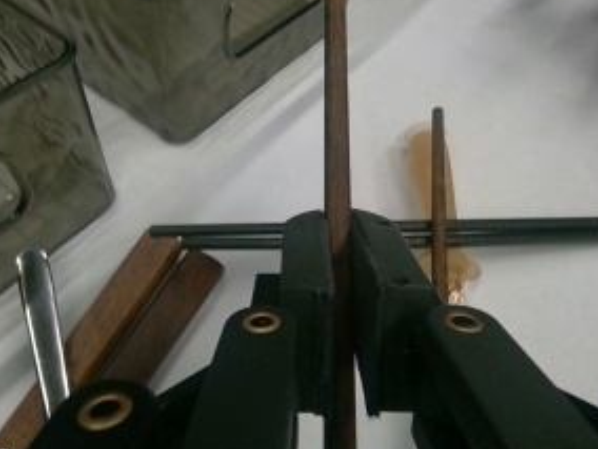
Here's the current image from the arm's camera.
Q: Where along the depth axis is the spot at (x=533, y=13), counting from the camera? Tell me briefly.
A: I'd estimate 33.0 cm.
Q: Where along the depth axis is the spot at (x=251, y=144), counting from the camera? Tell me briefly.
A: I'd estimate 22.7 cm.
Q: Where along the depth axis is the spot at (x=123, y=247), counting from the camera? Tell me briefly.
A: I'd estimate 18.8 cm.
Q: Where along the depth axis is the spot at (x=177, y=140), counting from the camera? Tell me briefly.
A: I'd estimate 21.8 cm.
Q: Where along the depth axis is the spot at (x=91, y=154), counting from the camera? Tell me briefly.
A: I'd estimate 16.7 cm.
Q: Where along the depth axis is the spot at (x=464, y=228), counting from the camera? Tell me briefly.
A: I'd estimate 19.4 cm.
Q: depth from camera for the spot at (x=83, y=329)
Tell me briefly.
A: 15.6 cm or so.
